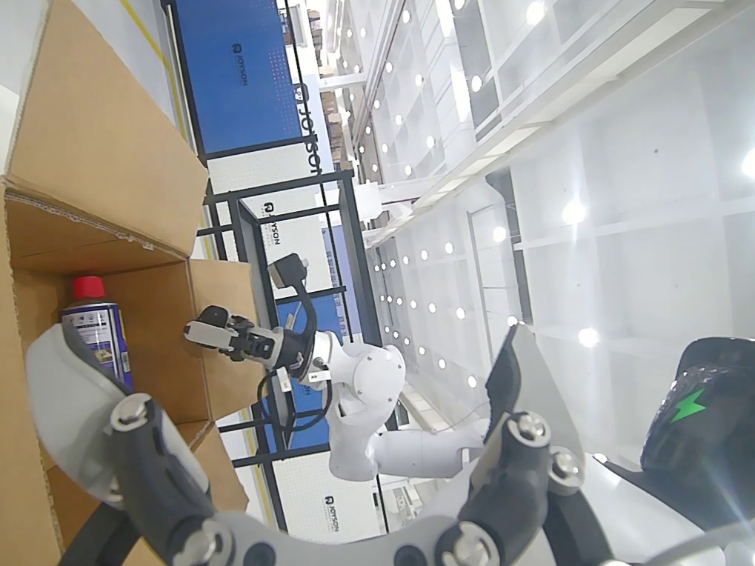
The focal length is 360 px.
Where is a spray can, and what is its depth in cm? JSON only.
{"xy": [98, 320], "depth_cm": 41.7}
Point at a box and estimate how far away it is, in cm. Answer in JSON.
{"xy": [101, 190], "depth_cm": 26.7}
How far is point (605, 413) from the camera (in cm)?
423.4
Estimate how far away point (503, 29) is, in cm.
418.8
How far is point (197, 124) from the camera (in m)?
3.278
